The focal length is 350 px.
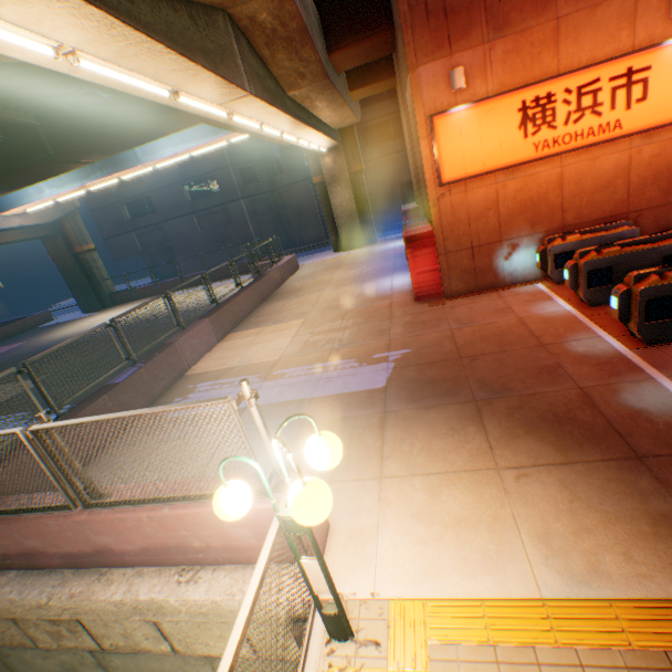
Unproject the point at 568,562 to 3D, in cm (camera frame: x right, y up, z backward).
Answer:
(214, -208, -323)

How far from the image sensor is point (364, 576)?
3620 mm

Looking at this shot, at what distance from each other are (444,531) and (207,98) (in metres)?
9.24

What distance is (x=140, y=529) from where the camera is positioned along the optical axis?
4105 millimetres

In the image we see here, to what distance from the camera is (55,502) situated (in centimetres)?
426

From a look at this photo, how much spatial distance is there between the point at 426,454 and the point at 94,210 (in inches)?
1758

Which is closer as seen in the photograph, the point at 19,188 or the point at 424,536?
the point at 424,536

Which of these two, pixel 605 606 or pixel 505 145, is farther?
pixel 505 145

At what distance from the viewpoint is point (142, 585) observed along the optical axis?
416cm

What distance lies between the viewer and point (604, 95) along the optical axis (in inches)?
309

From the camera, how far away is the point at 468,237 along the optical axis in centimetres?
968

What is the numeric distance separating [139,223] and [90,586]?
40.2m

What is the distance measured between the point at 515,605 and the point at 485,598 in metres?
0.24

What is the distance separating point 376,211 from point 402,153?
5.33 m

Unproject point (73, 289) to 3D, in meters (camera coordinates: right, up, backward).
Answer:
(-20.87, 3.75, -28.43)

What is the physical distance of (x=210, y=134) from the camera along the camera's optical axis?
18019 millimetres

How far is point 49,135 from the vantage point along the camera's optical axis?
1396 centimetres

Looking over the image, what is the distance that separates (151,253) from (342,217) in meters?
30.8

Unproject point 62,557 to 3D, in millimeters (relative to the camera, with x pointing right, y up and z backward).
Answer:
(-3521, -2854, -4617)

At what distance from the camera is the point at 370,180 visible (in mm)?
32252

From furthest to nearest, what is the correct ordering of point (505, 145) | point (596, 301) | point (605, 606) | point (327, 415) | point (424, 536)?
point (505, 145) > point (596, 301) > point (327, 415) > point (424, 536) > point (605, 606)

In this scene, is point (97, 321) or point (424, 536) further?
point (97, 321)

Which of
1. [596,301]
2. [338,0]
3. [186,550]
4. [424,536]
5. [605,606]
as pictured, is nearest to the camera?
[605,606]
